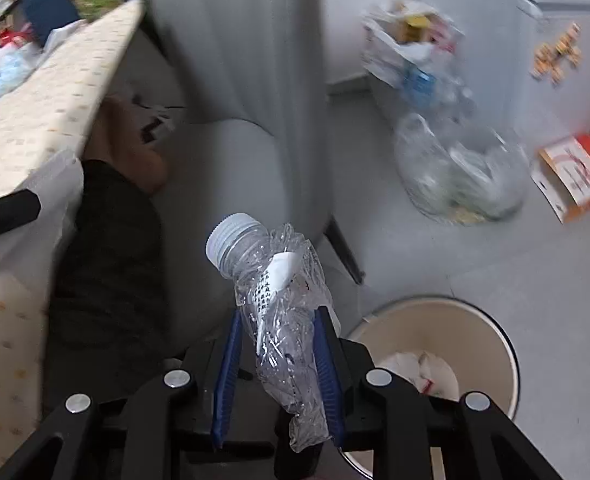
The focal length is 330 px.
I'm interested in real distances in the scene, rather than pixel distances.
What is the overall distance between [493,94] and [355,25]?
551 mm

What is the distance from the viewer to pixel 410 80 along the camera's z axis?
76.1 centimetres

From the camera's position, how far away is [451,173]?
73.3 cm

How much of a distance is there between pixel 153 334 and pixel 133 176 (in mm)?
361

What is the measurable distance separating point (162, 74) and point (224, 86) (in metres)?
0.644

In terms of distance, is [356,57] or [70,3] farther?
[356,57]

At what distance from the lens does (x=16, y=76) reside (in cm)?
44.0

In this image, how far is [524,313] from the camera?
2.230 feet

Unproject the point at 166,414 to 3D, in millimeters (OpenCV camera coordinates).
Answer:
(-27, 38, 62)

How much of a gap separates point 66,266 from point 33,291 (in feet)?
0.266

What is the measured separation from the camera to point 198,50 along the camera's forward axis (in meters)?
0.518

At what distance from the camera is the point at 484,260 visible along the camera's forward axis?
779 mm

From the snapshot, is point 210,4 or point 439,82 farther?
point 439,82

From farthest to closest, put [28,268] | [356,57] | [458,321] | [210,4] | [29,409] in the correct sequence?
[356,57] → [210,4] → [458,321] → [28,268] → [29,409]

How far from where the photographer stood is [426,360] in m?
0.552

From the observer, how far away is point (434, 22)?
0.765 m

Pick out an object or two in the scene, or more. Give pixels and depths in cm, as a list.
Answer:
- dotted cream tablecloth (20, 141): 25.1 cm

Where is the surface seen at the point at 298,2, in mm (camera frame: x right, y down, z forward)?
(5, -186, 214)
